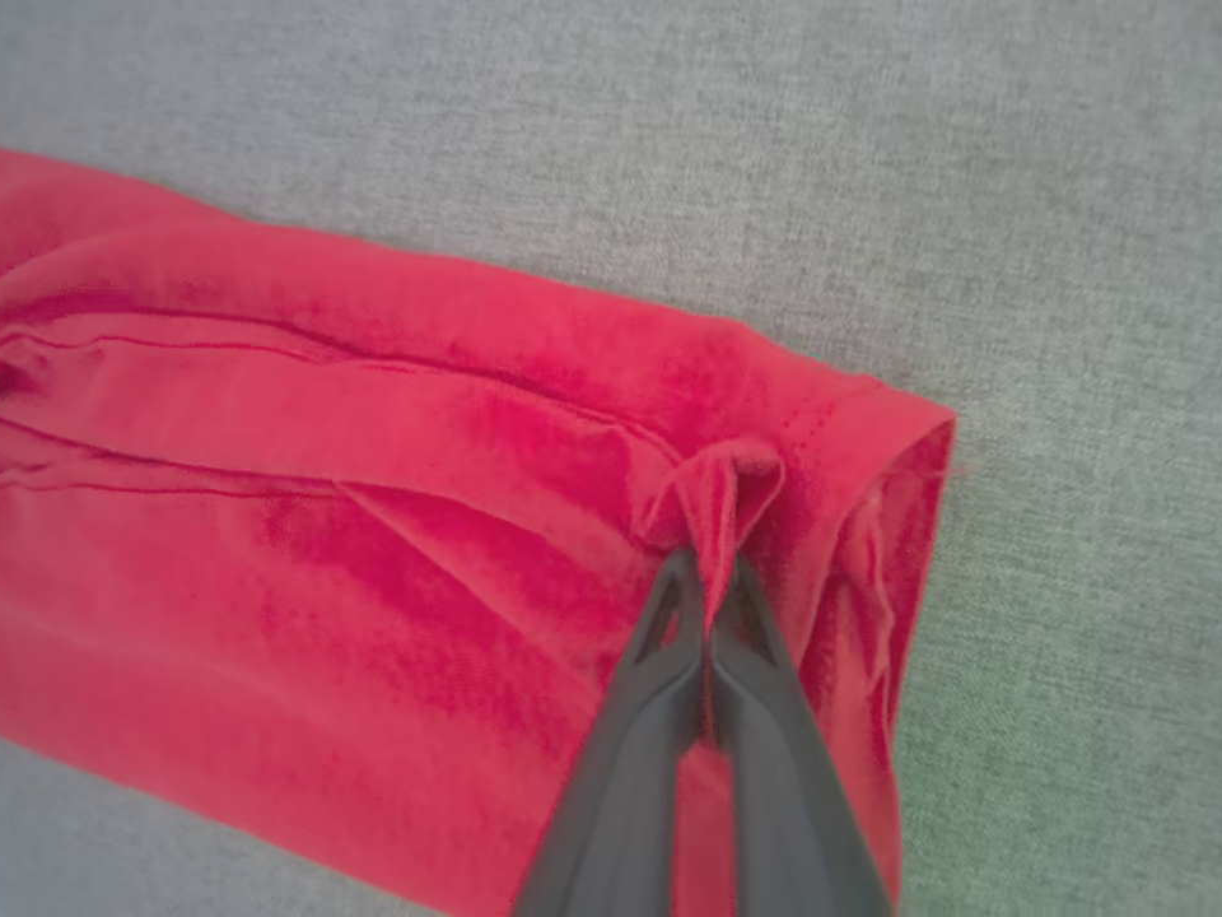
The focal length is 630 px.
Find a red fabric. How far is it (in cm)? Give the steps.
Position in the image: (306, 469)
Endpoints: (308, 856), (450, 258)
Span in the image = √((450 - 308)² + (856 - 258)²) = 615 px
Real span ≈ 13.1 cm
Depth = focal length × real span / span in the image = 630 × 13.1 / 615 = 13.4 cm
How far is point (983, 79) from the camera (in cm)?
12.3
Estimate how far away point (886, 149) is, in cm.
12.4
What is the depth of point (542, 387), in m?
0.121
